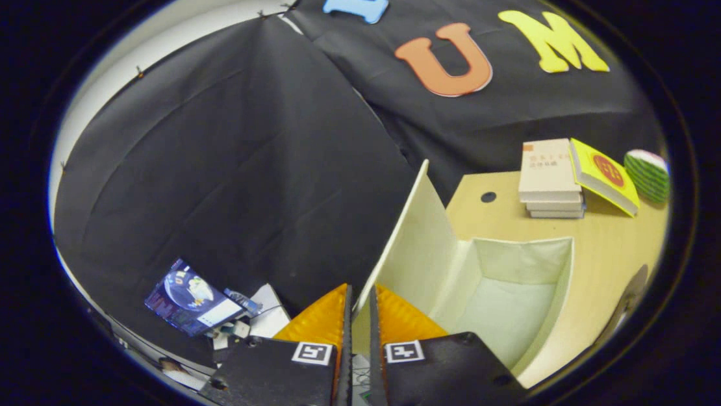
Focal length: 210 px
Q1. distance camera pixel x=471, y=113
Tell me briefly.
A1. 616 millimeters, roughly.

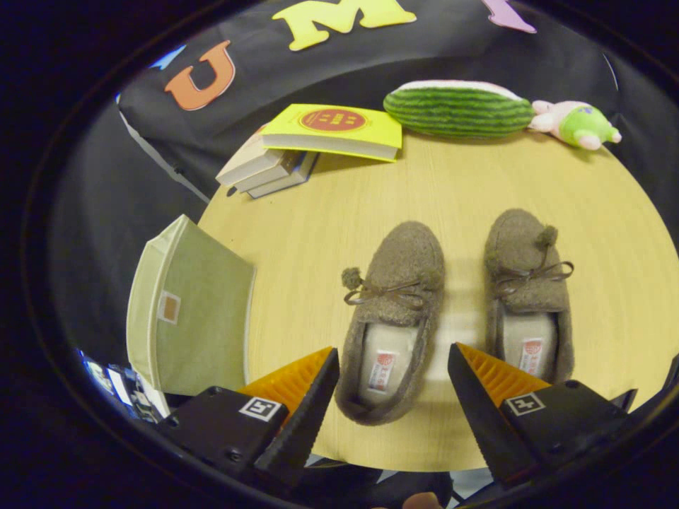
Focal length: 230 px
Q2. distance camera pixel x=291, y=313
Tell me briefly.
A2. 307 millimeters, roughly.

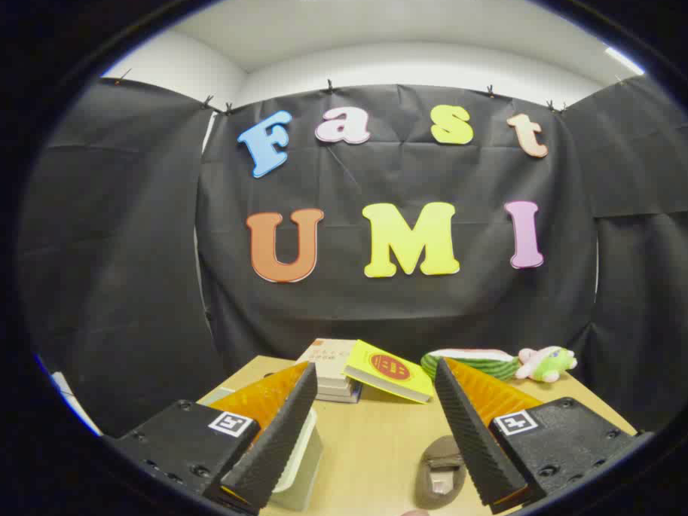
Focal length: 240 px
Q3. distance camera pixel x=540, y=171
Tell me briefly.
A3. 675 millimeters, roughly.

